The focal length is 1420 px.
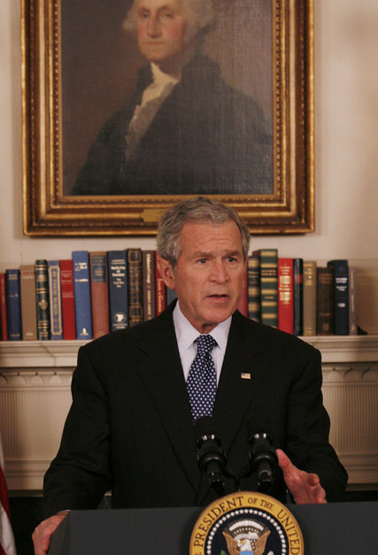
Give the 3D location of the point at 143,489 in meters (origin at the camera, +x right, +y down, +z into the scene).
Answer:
(-0.14, 0.66, 4.44)

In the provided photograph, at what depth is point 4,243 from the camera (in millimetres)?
7292

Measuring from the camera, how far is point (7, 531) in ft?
19.9

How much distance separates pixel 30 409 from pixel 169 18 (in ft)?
6.88

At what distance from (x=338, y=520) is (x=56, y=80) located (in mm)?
4796

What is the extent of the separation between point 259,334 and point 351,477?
98.8 inches

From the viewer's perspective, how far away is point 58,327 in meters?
6.88

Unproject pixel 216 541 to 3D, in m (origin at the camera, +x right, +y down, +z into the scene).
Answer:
(0.05, 0.48, 2.57)

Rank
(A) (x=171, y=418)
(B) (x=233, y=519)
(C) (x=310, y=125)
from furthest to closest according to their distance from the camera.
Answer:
(C) (x=310, y=125)
(A) (x=171, y=418)
(B) (x=233, y=519)

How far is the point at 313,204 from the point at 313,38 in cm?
85

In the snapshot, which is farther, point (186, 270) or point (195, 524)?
point (186, 270)

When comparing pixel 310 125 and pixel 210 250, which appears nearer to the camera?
pixel 210 250

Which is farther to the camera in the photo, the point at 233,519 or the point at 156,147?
the point at 156,147

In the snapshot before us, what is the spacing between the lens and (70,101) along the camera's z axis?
284 inches

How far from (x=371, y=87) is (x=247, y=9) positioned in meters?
0.76

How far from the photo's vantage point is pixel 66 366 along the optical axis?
23.3ft

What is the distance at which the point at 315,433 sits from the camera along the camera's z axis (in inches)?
177

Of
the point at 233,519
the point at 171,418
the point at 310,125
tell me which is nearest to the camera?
the point at 233,519

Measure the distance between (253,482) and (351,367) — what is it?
114 inches

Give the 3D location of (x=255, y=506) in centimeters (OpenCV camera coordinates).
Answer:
(12, 42, 259)

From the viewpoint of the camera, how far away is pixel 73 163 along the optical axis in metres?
7.23

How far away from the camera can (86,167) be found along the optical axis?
7232mm

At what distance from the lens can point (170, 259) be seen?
15.8 ft
